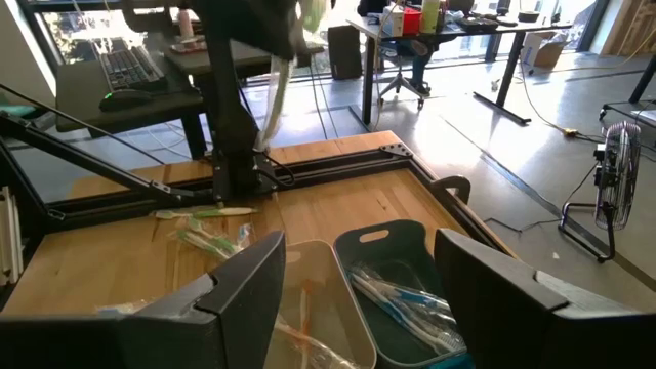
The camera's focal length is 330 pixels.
Q1. Does the teal bin near <405, 298> appear on the left or right relative to the tool tip?
A1. Right.

Q2. How far is the teal bin near <405, 298> in front of your fingers, counting only the gripper's forward direction?
A2. 25.7 cm.

Q3. In the end effector frame, what up/down move lines me up with the teal bin near <405, 298>?
A3. Down: 23.7 cm.

